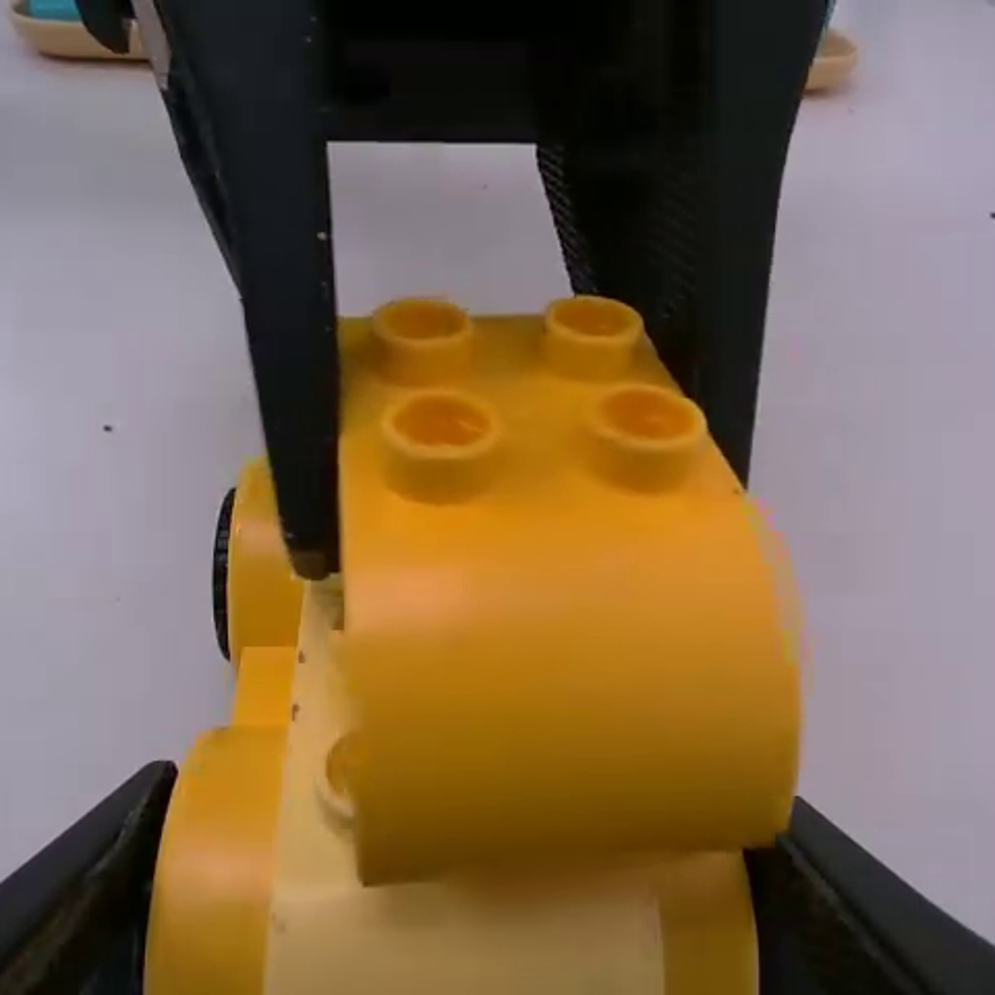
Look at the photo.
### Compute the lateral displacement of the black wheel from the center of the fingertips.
Left: 3.1 cm

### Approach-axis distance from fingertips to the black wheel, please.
About 2.9 cm

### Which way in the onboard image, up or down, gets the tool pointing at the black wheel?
Up

